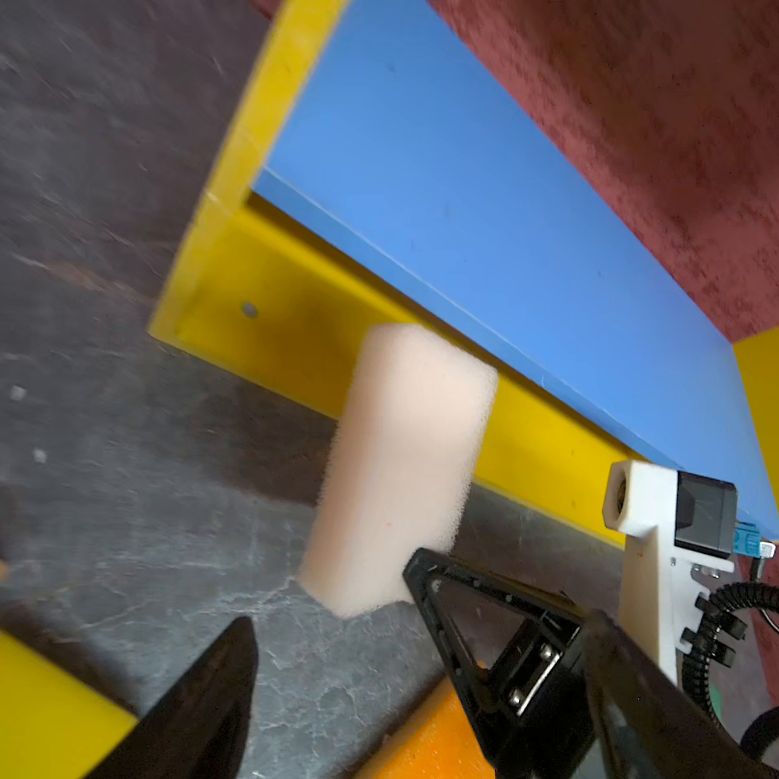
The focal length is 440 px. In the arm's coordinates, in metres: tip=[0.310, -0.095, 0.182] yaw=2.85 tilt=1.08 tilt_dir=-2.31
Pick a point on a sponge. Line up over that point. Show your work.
Sponge: at (406, 445)
Going straight down, the gripper lands at: (192, 630)
Offset right in the image ~ 0.045 m
Offset up in the image ~ 0.068 m
Image right, in the arm's axes = (cos(yaw), sin(yaw)) = (cos(2.85), sin(2.85)) = (-0.958, 0.287)
Image up, in the arm's axes = (-sin(yaw), cos(yaw)) = (-0.287, -0.958)
Move = offset right * image right + offset up * image up = 0.045 * (-0.958, 0.287) + 0.068 * (-0.287, -0.958) = (-0.063, -0.052) m
New position = tip + move = (0.310, -0.095) + (-0.063, -0.052) = (0.247, -0.147) m
Distance to move = sqrt((-0.063)**2 + (-0.052)**2) = 0.082 m
Already lined up (within 0.02 m)? 0.082 >= 0.02, so no
